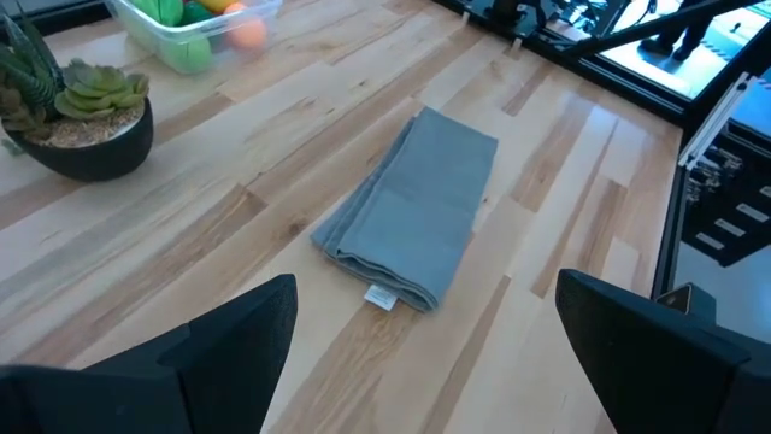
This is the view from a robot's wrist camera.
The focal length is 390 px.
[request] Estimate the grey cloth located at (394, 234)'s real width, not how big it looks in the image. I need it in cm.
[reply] Roughly 12.1 centimetres.
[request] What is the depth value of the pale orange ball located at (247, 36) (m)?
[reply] Roughly 0.490 metres.
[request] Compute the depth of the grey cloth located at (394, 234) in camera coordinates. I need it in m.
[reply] That's 0.362 metres.
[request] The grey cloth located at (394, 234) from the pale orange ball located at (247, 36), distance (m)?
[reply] Best guess: 0.332 metres.
